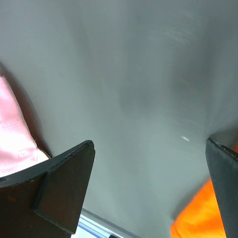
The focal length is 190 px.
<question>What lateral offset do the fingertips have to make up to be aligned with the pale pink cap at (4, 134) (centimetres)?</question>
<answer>It's 19.6 centimetres left.</answer>
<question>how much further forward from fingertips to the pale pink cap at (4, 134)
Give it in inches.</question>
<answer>I'd say 2.7 inches.</answer>
